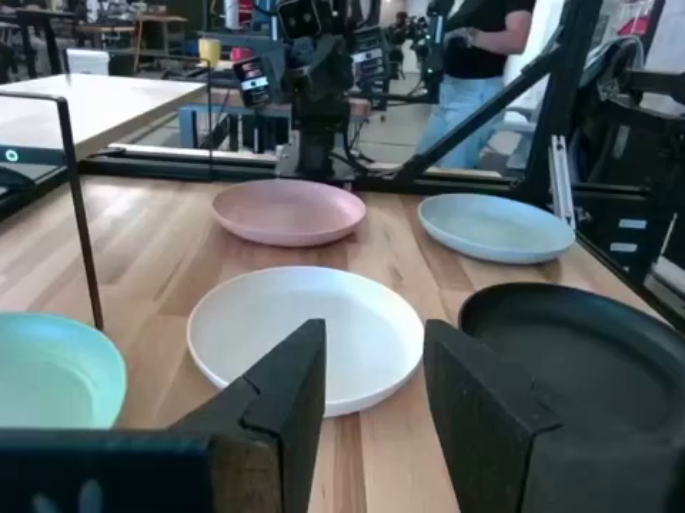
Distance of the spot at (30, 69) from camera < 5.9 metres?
yes

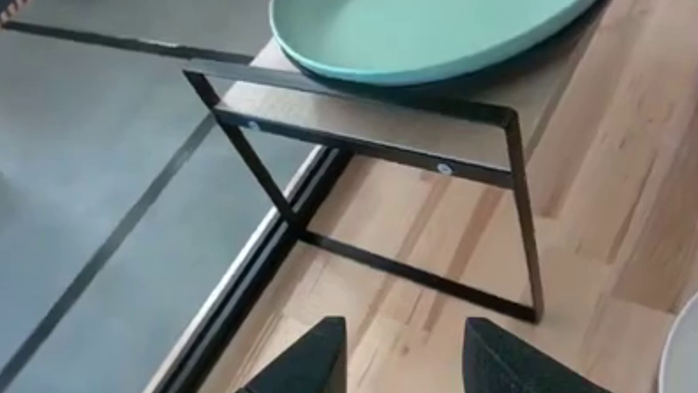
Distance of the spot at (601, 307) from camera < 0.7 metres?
yes

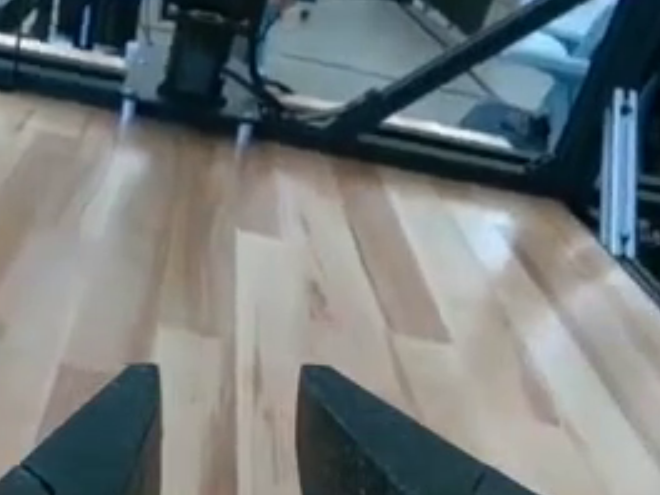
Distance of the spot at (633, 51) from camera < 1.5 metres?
yes

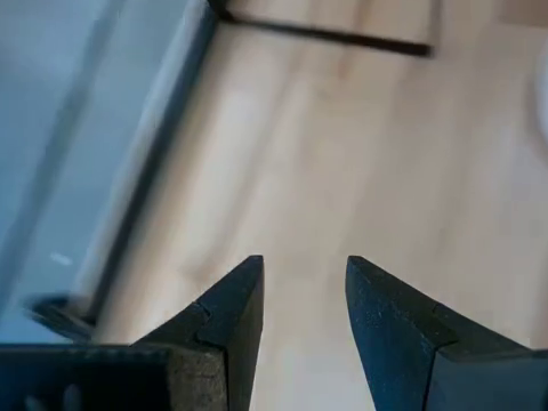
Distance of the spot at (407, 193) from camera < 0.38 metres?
yes

